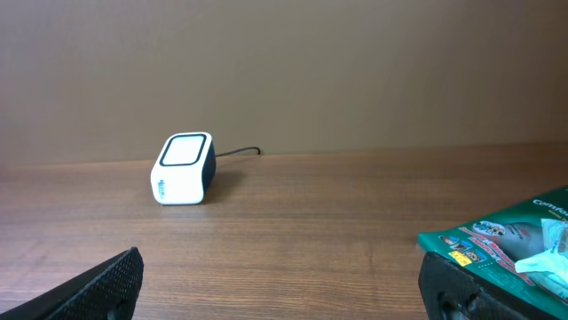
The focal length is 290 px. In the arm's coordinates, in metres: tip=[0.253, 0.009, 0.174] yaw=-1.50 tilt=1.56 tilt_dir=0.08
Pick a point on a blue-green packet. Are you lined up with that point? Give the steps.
Blue-green packet: at (495, 240)
Going straight down, the gripper lands: below the picture
Gap right in the picture ≈ 0.234 m
Gap up in the picture ≈ 0.193 m
Picture right, in the arm's axes = (cos(yaw), sin(yaw)) = (cos(-1.50), sin(-1.50)) = (0.071, -0.997)
Picture up, in the arm's axes = (-sin(yaw), cos(yaw)) = (0.997, 0.071)
Move = gap right × picture right + gap up × picture up = 0.234 × (0.071, -0.997) + 0.193 × (0.997, 0.071) = (0.209, -0.220) m
Goal = tip + move = (0.253, 0.009) + (0.209, -0.220) = (0.462, -0.211) m
Distance to move = √(0.209² + (-0.220)²) = 0.303 m
Lined up (within 0.02 m)? 0.303 ≥ 0.02, so no
